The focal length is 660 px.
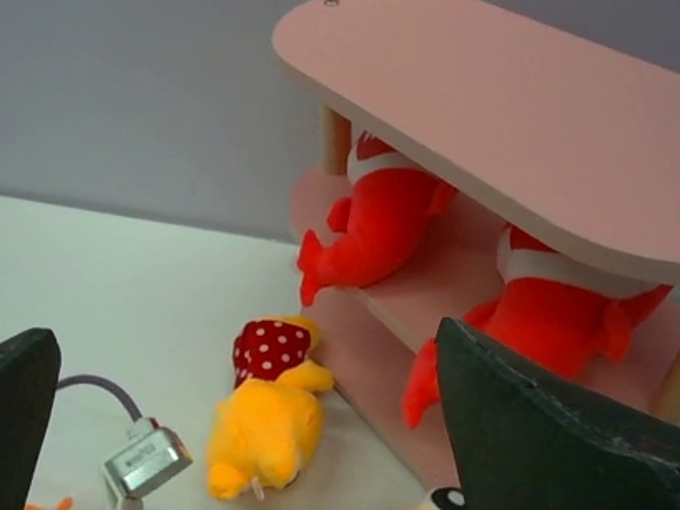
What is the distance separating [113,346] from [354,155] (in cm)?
37.3

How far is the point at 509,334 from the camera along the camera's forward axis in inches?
16.95

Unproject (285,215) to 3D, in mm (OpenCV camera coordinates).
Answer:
(-72, -51, 845)

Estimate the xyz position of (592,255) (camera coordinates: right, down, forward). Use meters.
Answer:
(0.120, 0.000, 0.328)

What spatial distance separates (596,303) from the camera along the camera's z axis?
0.418m

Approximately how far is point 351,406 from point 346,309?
11.4 cm

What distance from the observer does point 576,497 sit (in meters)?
0.085

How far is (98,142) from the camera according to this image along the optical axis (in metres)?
0.841

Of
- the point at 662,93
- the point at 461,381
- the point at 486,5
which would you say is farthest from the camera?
the point at 486,5

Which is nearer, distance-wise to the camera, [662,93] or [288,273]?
[662,93]

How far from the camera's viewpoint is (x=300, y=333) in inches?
25.61

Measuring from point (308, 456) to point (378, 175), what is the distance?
0.249 m

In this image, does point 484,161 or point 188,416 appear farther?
point 188,416

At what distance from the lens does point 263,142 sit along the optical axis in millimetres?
777

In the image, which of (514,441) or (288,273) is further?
(288,273)

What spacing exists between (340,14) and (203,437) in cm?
41.8

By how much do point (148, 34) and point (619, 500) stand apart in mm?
735

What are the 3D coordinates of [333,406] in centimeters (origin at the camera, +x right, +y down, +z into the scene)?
(-0.8, 15.5, 67.8)

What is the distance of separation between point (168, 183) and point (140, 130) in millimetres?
83

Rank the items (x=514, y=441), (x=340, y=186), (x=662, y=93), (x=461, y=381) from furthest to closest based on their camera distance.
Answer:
(x=340, y=186) → (x=662, y=93) → (x=461, y=381) → (x=514, y=441)

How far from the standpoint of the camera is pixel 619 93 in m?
0.425

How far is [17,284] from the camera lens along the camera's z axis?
0.808 meters

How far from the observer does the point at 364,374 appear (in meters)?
0.671
